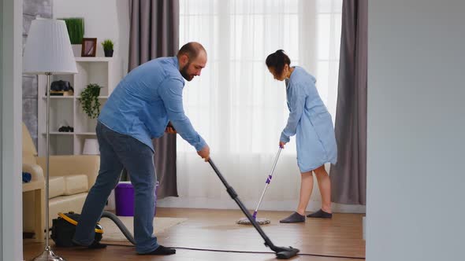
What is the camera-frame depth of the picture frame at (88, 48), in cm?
645.7
